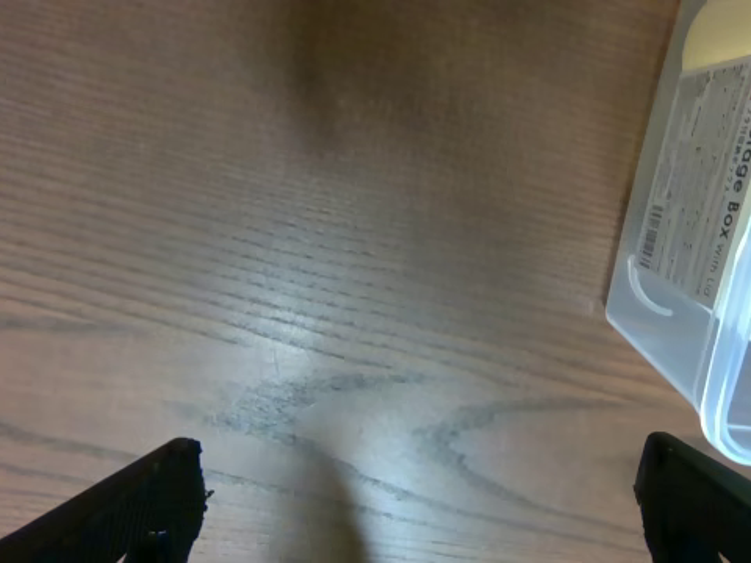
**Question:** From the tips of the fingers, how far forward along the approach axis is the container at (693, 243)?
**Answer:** Approximately 3.7 in

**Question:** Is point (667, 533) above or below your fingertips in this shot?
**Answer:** Below

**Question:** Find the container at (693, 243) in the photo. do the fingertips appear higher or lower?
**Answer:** Lower

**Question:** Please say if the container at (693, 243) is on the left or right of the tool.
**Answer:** Right

